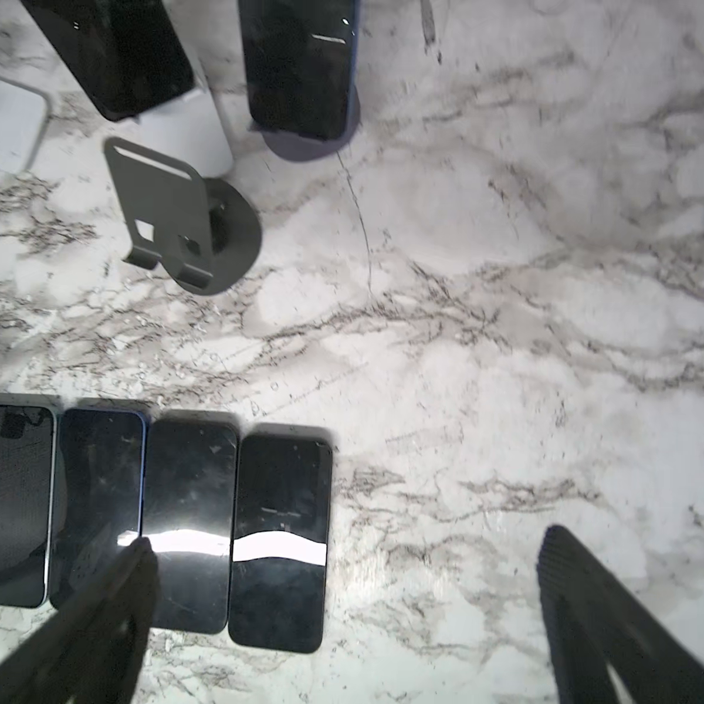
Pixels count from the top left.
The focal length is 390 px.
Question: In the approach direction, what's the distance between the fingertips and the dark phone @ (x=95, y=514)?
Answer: 0.155 m

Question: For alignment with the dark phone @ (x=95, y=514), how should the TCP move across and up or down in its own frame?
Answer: left 0.174 m, then down 0.165 m

